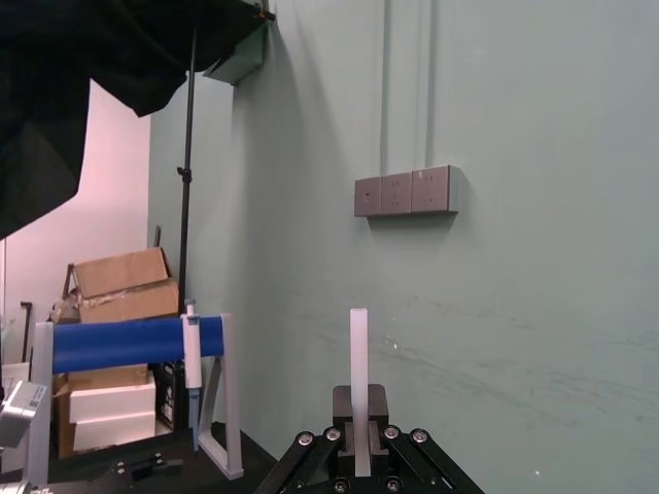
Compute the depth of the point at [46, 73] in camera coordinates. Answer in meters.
1.139 meters
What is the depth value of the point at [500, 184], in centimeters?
70.7 centimeters
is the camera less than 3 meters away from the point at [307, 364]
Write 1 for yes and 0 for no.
1
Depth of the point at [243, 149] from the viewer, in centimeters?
148.2 centimeters
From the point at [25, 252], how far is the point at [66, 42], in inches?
60.4 inches
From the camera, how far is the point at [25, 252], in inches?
85.1 inches
